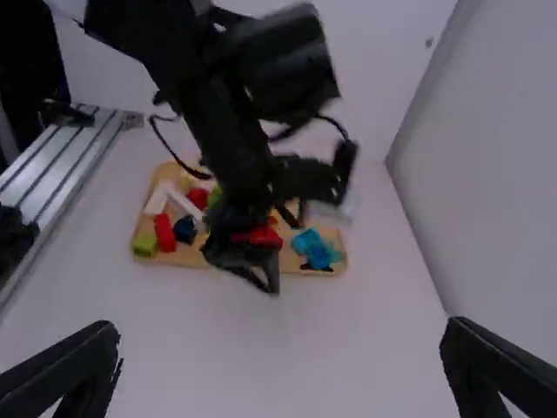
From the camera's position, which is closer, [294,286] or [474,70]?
[294,286]

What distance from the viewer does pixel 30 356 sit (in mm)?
420

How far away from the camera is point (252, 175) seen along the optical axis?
0.958ft

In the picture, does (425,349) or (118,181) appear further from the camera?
(118,181)

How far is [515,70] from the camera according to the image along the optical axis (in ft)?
1.752

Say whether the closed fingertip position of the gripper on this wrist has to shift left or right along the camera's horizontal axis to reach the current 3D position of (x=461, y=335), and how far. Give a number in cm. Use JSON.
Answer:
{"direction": "right", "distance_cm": 4.5}

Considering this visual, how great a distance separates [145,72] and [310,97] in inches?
24.73

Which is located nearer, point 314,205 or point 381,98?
point 314,205

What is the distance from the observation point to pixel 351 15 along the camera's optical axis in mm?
680

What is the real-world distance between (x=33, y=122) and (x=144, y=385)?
118.9 centimetres

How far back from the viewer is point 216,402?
0.422 metres

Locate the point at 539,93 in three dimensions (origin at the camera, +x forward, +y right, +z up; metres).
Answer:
(0.486, 0.373, 0.172)

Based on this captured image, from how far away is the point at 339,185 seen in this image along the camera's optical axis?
286 millimetres

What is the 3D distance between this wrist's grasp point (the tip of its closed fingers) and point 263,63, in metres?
0.202

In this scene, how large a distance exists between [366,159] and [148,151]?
0.549m

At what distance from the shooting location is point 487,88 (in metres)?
0.591

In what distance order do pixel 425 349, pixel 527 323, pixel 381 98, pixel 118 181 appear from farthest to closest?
pixel 381 98, pixel 118 181, pixel 425 349, pixel 527 323

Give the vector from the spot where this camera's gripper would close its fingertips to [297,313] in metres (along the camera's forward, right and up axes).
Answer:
(0.441, 0.027, -0.123)

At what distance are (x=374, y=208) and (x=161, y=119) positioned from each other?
0.537m

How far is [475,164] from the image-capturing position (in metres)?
0.601

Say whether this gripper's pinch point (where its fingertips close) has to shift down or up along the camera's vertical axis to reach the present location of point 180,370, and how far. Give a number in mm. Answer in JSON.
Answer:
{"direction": "down", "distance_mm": 170}

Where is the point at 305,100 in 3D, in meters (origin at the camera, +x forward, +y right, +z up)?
(0.254, 0.020, 0.084)

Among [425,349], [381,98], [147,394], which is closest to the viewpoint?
[147,394]

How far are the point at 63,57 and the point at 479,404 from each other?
903 millimetres

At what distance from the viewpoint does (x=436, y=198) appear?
703 mm

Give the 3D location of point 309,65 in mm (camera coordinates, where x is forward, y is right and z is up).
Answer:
(238, 21, 103)

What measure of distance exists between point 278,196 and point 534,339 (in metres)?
0.412
